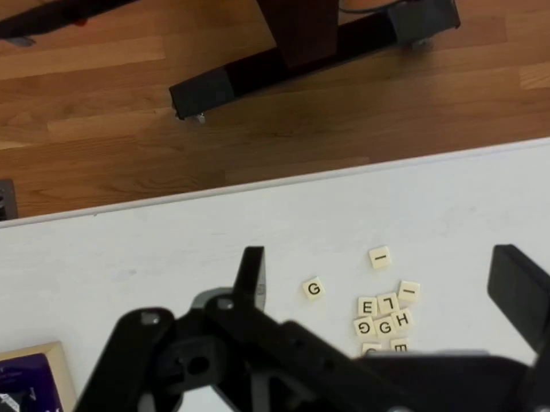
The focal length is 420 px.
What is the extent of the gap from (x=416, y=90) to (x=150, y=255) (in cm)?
78.6

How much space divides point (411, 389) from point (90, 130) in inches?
46.55

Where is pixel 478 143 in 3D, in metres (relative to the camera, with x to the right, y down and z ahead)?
(0.484, -0.150, 0.974)

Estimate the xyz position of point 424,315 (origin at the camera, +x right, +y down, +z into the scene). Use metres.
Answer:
(0.147, 0.107, 0.404)

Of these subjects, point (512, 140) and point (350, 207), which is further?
point (512, 140)

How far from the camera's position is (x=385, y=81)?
99.1cm

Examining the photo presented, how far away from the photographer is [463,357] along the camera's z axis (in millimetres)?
94

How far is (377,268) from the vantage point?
1.325ft

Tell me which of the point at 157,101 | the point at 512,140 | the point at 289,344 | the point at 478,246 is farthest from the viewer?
the point at 157,101

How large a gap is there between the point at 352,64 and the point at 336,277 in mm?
726

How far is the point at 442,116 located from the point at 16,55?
1.09 metres

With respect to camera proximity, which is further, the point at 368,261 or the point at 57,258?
the point at 57,258

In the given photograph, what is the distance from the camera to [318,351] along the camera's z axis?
88 millimetres

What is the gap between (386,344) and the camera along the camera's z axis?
41.2cm

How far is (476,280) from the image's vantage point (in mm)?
394

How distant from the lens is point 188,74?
3.511 feet

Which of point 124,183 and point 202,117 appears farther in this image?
point 124,183

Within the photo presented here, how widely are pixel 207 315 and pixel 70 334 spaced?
0.41 meters

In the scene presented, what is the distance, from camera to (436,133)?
3.233ft

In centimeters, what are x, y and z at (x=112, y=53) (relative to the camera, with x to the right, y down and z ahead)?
(-40.9, -38.7, 109.5)

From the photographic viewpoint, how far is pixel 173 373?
4.34 inches

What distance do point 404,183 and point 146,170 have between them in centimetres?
85.0

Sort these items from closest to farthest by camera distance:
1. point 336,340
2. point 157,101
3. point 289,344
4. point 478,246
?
point 289,344 < point 478,246 < point 336,340 < point 157,101
